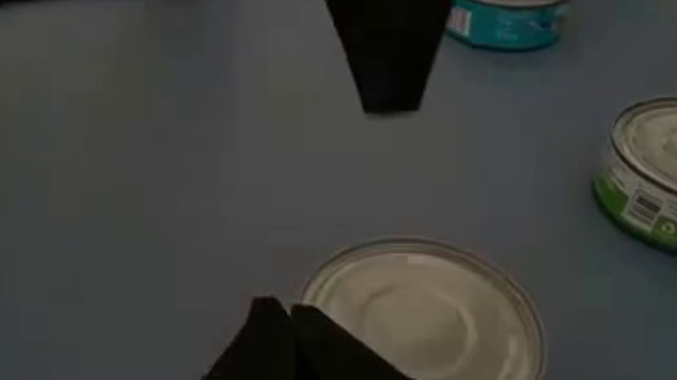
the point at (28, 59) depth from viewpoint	43.5 centimeters
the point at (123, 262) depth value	28.6 centimeters
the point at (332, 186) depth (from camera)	33.5 centimeters
